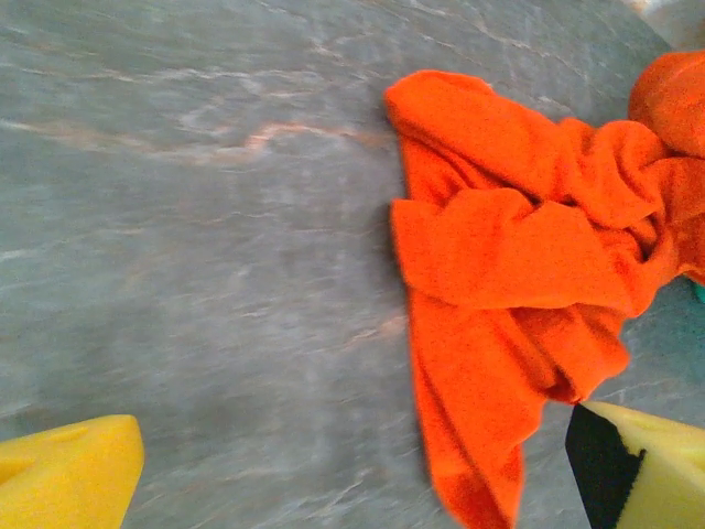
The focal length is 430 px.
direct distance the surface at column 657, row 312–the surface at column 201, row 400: 13.5 inches.
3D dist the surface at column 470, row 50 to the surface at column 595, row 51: 5.7 inches.
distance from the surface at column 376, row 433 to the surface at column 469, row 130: 6.5 inches.
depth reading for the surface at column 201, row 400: 6.9 inches.
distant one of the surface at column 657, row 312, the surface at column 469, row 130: The surface at column 657, row 312.
